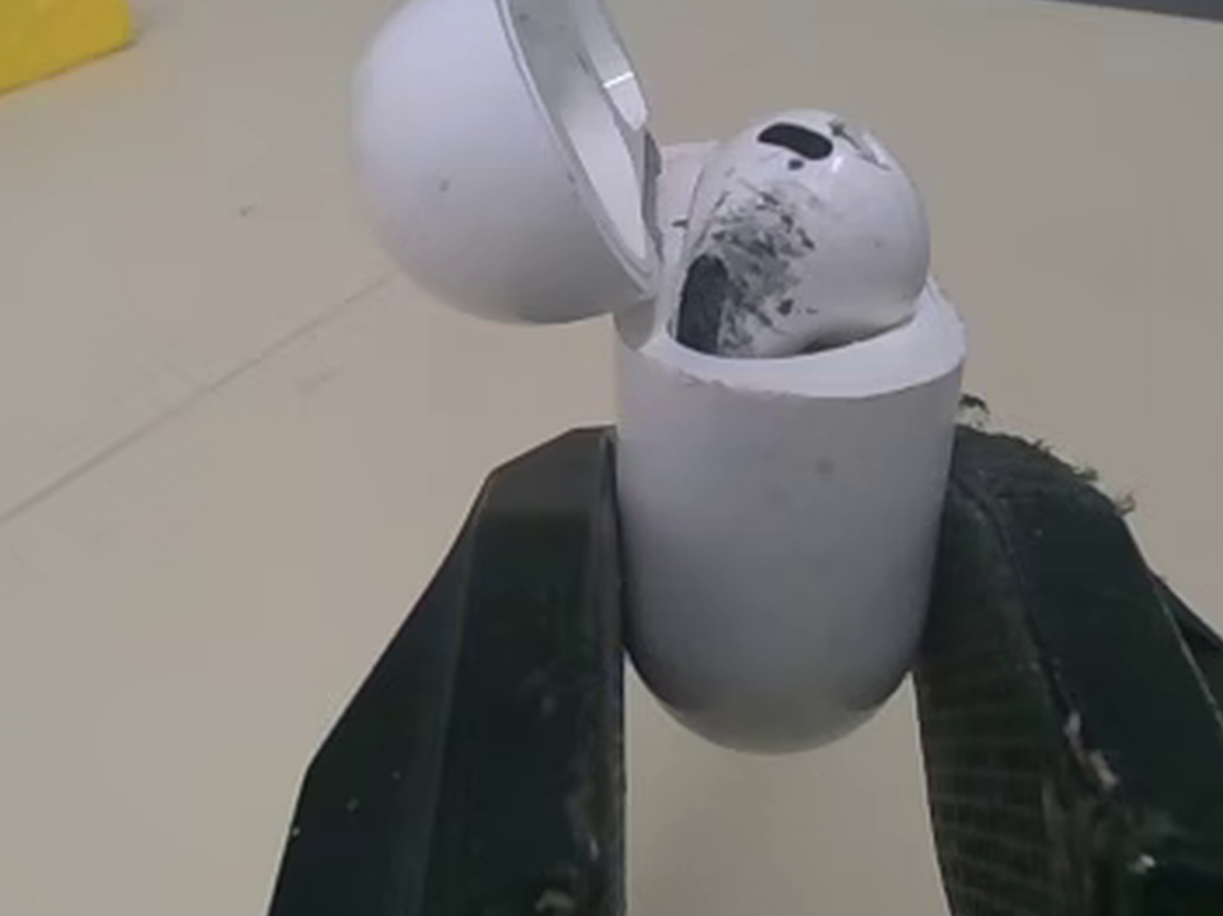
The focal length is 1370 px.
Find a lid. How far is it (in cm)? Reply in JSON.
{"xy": [506, 158], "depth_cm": 6.9}
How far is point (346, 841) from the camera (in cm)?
6.2
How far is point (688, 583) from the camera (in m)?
0.079
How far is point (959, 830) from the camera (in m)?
0.077
